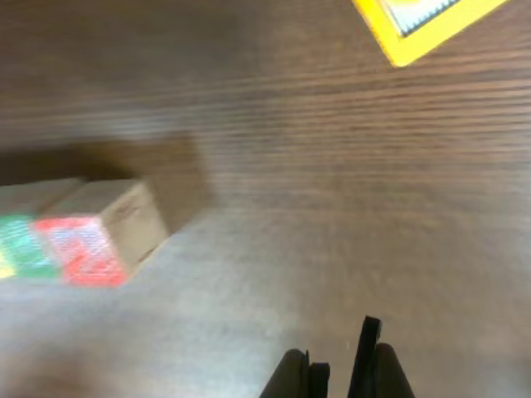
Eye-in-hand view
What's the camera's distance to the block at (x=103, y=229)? ~0.144m
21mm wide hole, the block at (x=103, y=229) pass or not no
